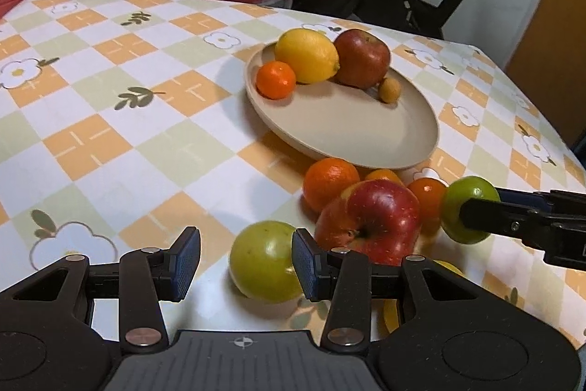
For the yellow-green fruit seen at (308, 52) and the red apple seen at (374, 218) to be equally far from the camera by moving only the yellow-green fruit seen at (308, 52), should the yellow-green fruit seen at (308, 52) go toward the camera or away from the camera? toward the camera
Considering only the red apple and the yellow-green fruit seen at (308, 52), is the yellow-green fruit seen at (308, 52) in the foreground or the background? the background
